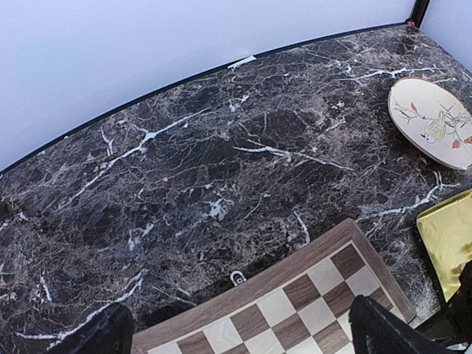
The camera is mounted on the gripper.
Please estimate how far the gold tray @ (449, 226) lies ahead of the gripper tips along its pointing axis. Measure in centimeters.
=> 17.8 cm
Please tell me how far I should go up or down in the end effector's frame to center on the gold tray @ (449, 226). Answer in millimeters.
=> down: 97 mm
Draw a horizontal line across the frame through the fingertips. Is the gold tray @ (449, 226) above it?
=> yes
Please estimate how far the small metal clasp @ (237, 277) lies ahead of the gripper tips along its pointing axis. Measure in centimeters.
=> 15.6 cm
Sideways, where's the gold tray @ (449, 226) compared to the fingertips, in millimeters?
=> right: 297 mm
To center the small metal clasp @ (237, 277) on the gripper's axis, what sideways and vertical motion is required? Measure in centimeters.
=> left: 0.1 cm, down: 13.5 cm
